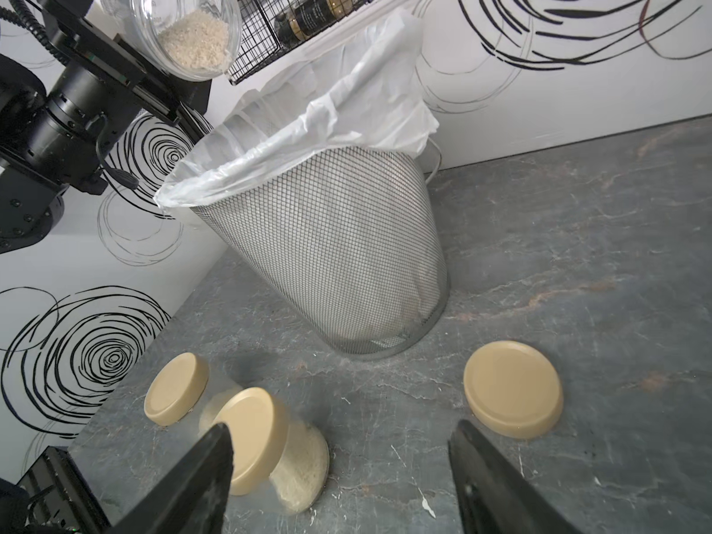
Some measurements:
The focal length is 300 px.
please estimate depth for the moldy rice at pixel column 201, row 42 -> 0.248 meters
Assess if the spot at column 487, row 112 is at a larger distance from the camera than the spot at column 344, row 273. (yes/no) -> yes
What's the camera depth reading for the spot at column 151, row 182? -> 0.758 meters
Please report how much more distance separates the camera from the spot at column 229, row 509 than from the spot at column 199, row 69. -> 0.096 meters
